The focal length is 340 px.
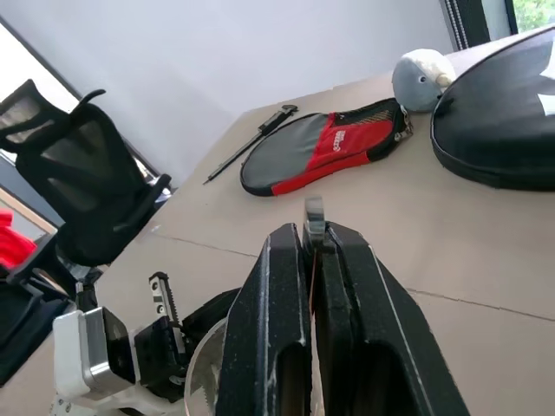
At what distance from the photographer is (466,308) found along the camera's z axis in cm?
22.8

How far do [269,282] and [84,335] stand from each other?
18.5 centimetres

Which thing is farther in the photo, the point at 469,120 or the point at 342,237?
the point at 469,120

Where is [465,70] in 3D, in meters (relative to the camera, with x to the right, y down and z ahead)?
(0.244, -0.174, 0.429)

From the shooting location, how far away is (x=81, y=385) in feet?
0.61

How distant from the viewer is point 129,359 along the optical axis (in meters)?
0.22

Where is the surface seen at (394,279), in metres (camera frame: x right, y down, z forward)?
(0.024, 0.015, 0.069)

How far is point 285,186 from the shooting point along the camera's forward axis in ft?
1.57

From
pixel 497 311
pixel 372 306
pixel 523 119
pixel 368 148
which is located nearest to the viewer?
pixel 372 306

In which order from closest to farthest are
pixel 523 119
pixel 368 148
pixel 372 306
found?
pixel 372 306
pixel 523 119
pixel 368 148

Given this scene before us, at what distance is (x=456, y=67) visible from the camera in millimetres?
447

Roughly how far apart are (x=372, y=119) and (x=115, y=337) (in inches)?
15.19

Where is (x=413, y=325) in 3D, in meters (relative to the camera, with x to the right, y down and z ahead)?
(0.025, 0.021, 0.060)

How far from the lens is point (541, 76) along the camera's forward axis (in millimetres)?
321

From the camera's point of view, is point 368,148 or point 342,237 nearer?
point 342,237

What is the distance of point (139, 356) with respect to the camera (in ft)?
0.76

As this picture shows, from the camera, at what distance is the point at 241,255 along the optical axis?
17.32 inches

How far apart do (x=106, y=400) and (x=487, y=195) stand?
32.7cm

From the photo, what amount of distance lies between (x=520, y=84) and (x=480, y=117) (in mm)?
51

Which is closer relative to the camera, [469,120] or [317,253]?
[317,253]

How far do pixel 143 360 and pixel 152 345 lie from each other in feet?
0.04

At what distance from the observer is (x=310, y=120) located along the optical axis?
1.874 feet

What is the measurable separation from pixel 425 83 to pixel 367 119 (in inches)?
3.36
